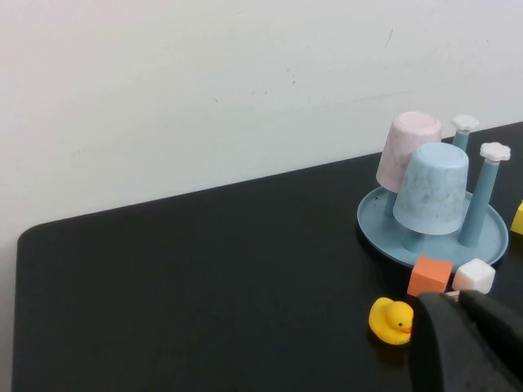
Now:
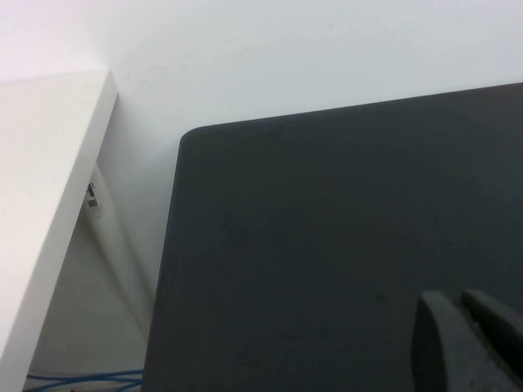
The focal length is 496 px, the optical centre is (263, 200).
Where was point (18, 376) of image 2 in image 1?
out of view
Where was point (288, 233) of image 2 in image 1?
[148, 331]
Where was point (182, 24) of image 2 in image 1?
[17, 126]
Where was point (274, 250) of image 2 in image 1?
[136, 353]
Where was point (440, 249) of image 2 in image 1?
[285, 327]
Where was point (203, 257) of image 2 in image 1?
[63, 373]
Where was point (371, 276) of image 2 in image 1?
[230, 365]
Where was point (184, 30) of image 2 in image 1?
[19, 132]
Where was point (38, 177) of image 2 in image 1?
out of view
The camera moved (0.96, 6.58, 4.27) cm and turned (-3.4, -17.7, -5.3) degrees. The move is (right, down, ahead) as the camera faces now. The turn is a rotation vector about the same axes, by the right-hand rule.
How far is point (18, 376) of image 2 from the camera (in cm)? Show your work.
Match in image 1: out of view, so can't triangulate
Depth by eye ≈ 36.9 cm
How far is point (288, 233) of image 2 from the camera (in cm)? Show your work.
Match in image 1: (148, 331)
Lens distortion: small
Corrected for the turn = (148, 331) rotated by (3.4, 17.7, 5.3) degrees = (294, 293)
Shift in y = 293 - 233 = 60 px
Pixels from centre = 293 - 200 = 93 px
Depth = (focal length * move down - pixels from centre * move ahead) / shift = (496 * 6.58 - 93 * 4.27) / 60 = (3263.68 - 397.11) / 60 = 2866.57 / 60 = 47.8 cm
